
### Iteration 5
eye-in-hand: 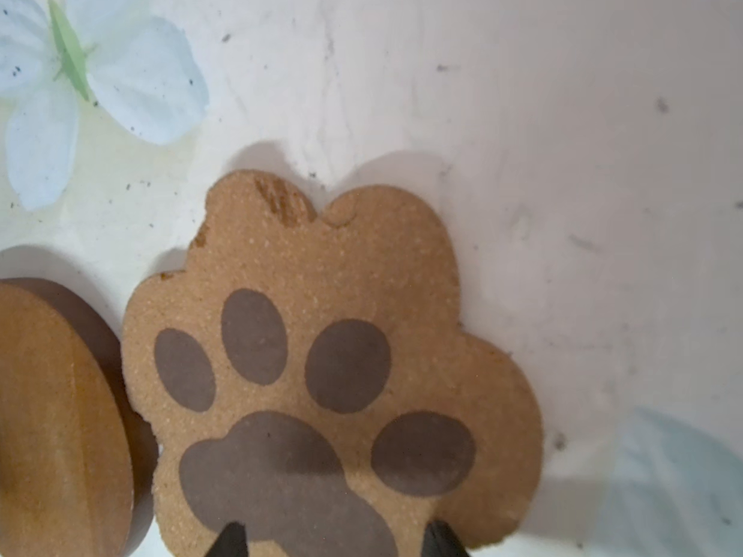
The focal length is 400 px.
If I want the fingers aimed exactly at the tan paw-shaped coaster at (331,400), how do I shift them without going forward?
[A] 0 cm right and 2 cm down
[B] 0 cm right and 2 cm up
[B] 0 cm right and 2 cm up

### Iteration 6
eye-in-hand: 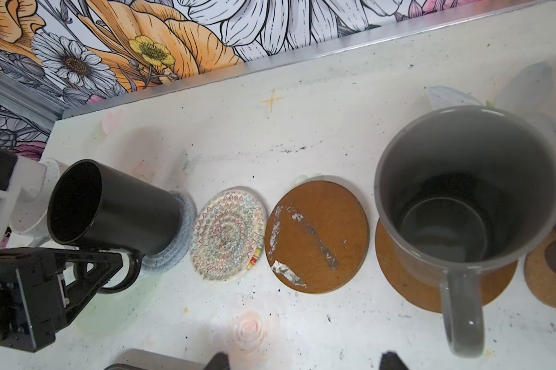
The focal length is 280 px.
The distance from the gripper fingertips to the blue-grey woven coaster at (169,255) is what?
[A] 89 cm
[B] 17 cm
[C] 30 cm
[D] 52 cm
[C] 30 cm
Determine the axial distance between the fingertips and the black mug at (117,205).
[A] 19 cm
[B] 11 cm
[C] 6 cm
[A] 19 cm

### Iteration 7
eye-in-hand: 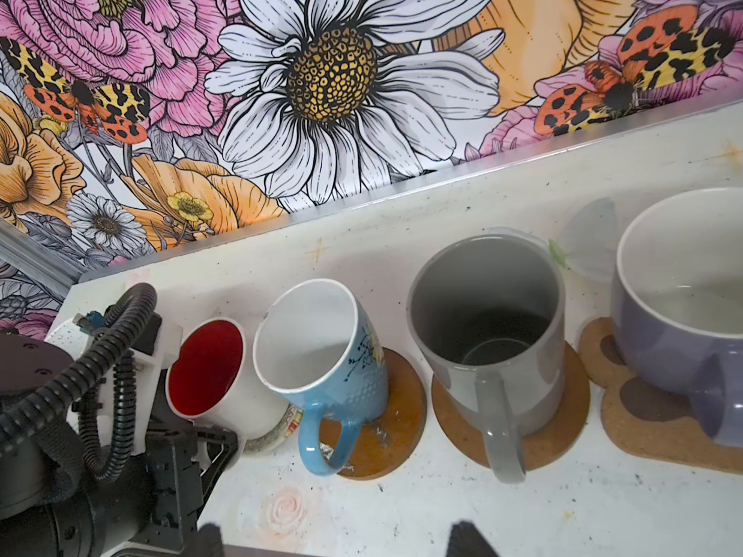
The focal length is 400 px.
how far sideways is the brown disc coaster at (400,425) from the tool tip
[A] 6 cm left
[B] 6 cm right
[B] 6 cm right

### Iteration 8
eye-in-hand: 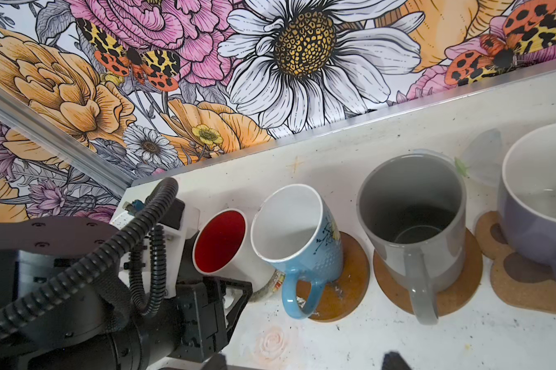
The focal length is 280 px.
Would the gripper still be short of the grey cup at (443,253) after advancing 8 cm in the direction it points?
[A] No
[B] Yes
[B] Yes
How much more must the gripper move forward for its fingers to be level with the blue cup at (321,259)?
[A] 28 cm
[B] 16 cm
[B] 16 cm
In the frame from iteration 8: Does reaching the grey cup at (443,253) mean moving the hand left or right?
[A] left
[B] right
[B] right
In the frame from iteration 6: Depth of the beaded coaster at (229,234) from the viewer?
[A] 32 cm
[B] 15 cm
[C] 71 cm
[A] 32 cm
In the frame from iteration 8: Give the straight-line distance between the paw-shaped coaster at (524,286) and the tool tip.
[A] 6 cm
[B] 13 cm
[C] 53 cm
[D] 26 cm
[D] 26 cm
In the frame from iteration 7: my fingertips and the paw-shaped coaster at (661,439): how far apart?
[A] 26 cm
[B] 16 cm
[A] 26 cm
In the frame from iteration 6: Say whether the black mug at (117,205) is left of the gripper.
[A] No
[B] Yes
[B] Yes
